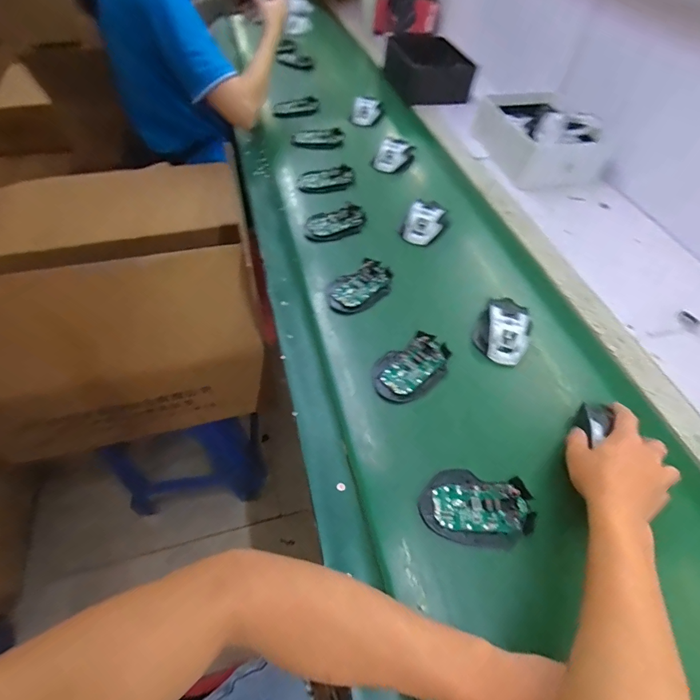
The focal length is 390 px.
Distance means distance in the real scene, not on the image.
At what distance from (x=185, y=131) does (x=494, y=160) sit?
0.70 m

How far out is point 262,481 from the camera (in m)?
1.16

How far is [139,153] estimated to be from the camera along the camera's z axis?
87.8 centimetres

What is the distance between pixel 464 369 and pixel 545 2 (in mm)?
1041

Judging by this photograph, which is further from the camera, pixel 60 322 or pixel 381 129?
pixel 381 129

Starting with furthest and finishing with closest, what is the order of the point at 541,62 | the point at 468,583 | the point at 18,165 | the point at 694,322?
the point at 18,165
the point at 541,62
the point at 694,322
the point at 468,583

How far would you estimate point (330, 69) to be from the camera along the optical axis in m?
1.21

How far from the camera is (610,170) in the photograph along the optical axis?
811mm

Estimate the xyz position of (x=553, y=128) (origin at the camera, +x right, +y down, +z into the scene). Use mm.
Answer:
(396, -432, 762)

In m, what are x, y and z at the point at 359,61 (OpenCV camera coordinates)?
(0.030, -0.921, 1.248)

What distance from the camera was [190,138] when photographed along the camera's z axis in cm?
93.2

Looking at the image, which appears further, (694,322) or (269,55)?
(269,55)

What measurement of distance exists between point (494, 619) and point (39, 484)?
0.89 metres

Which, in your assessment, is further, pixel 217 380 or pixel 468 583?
pixel 217 380

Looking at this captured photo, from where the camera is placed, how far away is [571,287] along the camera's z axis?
64.0 cm

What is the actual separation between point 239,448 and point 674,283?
39.12 inches

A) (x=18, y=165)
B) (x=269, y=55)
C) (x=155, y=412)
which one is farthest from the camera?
(x=18, y=165)

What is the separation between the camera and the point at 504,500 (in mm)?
417

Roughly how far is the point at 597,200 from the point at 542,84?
1.431 ft

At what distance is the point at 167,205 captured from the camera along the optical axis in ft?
3.12

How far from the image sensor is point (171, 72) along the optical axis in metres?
0.78

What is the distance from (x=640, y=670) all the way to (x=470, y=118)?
1060 millimetres

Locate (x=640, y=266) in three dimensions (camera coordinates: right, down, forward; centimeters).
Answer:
(49.4, -14.2, 66.5)
